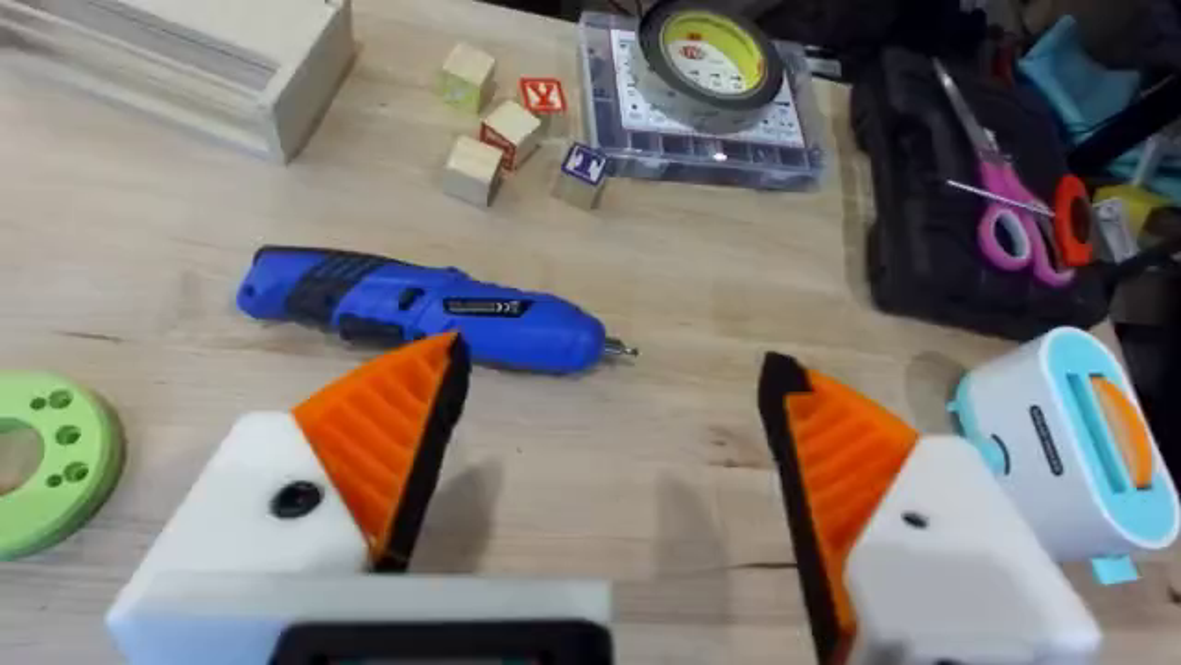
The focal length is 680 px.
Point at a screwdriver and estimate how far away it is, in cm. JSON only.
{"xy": [423, 307], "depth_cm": 37.6}
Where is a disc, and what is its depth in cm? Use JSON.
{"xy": [52, 459], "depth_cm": 31.7}
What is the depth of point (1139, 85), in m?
1.722
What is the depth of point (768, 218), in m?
0.521
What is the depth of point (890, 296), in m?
0.491
